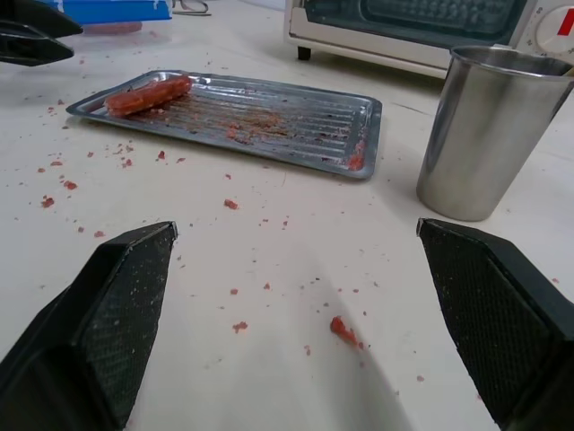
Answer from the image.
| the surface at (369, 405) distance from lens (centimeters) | 11.3 |
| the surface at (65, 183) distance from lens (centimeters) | 21.2 |
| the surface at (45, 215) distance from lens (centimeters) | 18.4 |
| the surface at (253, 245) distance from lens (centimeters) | 17.9 |
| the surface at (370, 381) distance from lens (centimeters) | 12.1 |
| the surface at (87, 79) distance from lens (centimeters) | 37.2 |
